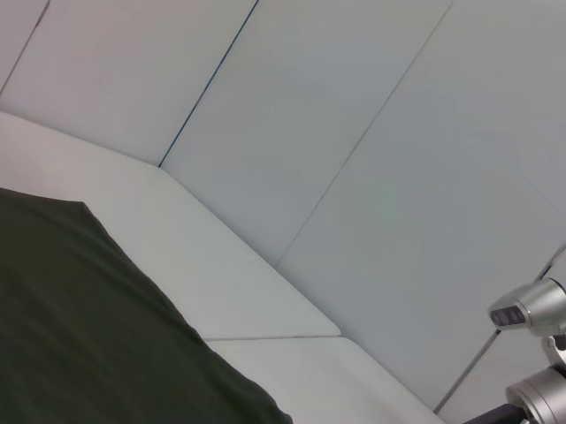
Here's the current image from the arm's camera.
From this vantage point, how far off is the shirt at 88,335? Tell me briefly. Answer: Roughly 18.7 in.
How far from the camera would you say pixel 344,302 is? Tell me briefly. Answer: Around 36.9 in.
How big is the depth gap between pixel 370,244 and pixel 71,223? Tell me briefly. Answer: Close to 11.1 in.
Give the depth of pixel 558,189 relative to the camera. Tell me briefly. Answer: Roughly 31.3 in.
distance camera pixel 462,84
Tell me briefly. Answer: Around 35.1 in.
